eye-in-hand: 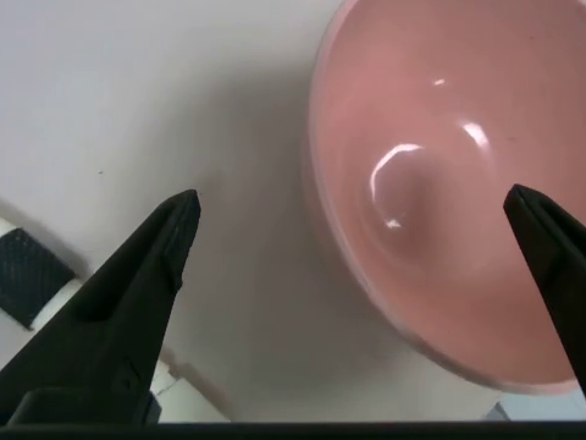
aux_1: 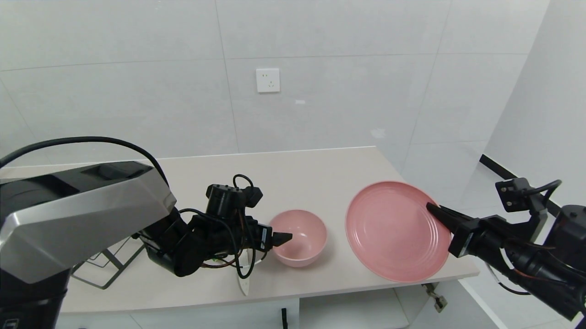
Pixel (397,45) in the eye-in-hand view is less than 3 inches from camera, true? No.
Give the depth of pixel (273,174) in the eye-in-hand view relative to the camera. 7.4 inches.
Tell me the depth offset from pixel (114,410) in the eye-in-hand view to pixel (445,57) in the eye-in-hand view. 3.8 inches.
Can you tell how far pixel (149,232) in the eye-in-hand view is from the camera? 4.2 inches.
